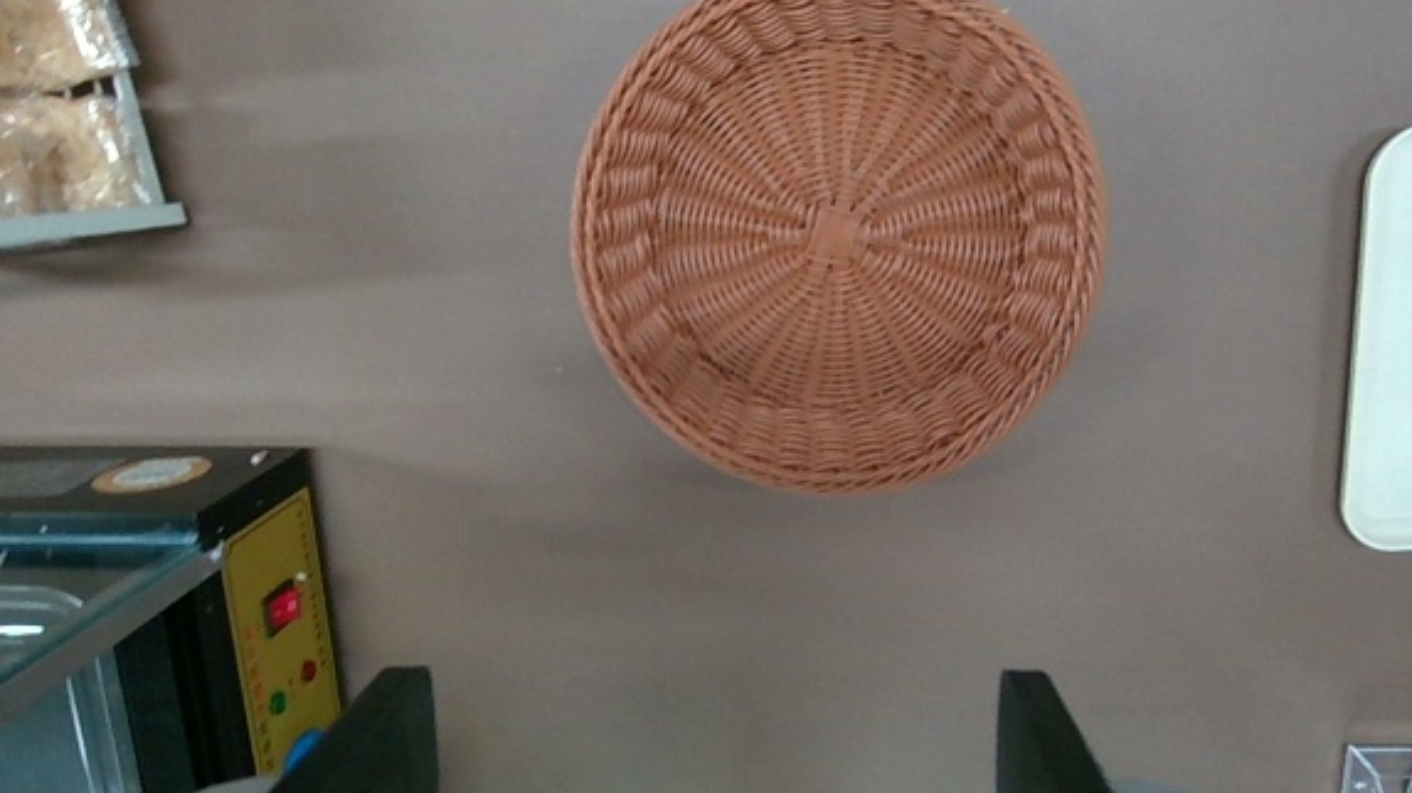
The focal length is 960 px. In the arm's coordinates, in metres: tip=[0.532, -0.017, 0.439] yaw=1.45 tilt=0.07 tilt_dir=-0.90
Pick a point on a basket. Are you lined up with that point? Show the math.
Basket: pixel (839, 225)
Spot straight below the gripper: (805, 313)
Error right in the image: about 0.020 m
Error up in the image: about 0.053 m
Image right, in the arm's axes = (cos(yaw), sin(yaw)) = (cos(1.45), sin(1.45)) = (0.121, 0.993)
Image up, in the arm's axes = (-sin(yaw), cos(yaw)) = (-0.993, 0.121)
Move = error right * image right + error up * image up = 0.020 * (0.121, 0.993) + 0.053 * (-0.993, 0.121) = (-0.050, 0.026) m
New position = tip + move = (0.532, -0.017) + (-0.050, 0.026) = (0.482, 0.009) m
Length of the move = sqrt((-0.050)^2 + 0.026^2) = 0.056 m
Lined up (within 0.02 m)? 0.056 >= 0.02, so no
